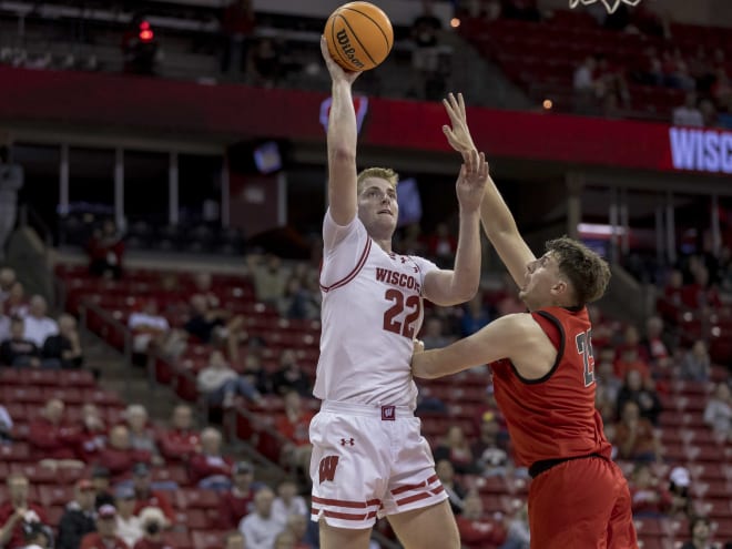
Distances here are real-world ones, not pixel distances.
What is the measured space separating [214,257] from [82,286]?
297 centimetres

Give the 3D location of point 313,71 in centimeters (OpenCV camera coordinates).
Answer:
(-85, -328, 2308)

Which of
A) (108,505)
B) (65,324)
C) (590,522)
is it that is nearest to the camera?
(590,522)

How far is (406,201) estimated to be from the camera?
81.5 feet

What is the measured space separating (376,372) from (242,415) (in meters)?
10.3

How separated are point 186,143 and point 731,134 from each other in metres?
9.04

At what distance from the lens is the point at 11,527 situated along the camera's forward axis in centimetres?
1188

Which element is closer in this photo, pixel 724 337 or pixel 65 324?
pixel 65 324

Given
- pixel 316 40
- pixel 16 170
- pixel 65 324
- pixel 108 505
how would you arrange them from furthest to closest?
pixel 316 40
pixel 16 170
pixel 65 324
pixel 108 505

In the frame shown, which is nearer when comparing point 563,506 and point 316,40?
point 563,506

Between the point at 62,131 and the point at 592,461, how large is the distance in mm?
16948

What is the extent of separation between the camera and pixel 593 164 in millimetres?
24578

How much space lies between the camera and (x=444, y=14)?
2650 centimetres

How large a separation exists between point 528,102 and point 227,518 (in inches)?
486

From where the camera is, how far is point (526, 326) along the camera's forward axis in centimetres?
637

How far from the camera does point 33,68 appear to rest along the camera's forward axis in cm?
2045

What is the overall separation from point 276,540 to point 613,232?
47.4 feet

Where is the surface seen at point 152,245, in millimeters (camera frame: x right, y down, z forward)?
(-3243, -438, 21672)

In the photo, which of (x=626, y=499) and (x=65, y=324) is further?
(x=65, y=324)

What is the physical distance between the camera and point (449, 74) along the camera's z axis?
2372cm

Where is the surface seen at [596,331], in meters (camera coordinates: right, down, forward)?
(3.38, 0.83, 20.95)

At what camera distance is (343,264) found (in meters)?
6.56

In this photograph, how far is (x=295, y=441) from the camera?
15898 millimetres
